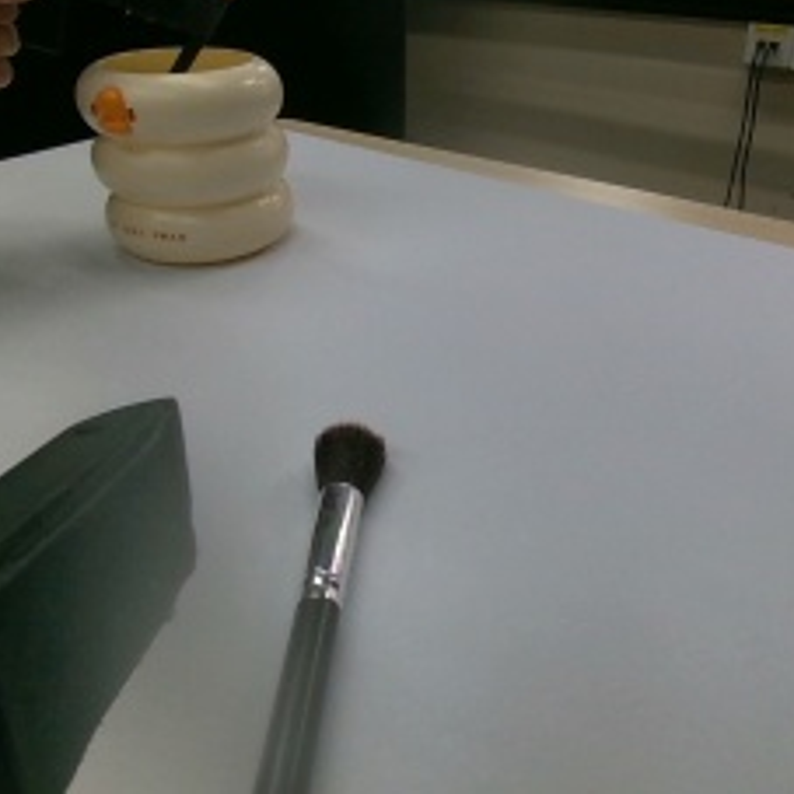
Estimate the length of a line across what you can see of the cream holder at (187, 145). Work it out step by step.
Real size ≈ 9.6 cm
Edge pixels: (92, 164), (283, 146)
Size in pixels = sqrt((283 - 92)^2 + (164 - 146)^2) = 192 px
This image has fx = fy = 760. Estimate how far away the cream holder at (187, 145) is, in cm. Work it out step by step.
Depth = focal length * real size / size in pixels = 760 * 9.6 / 192 = 38.0 cm
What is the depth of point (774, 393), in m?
0.31
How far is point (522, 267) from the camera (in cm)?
41.6
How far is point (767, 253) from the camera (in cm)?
44.0
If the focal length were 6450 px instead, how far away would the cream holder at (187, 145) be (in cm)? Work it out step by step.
Depth = focal length * real size / size in pixels = 6450 * 9.6 / 192 = 322.5 cm
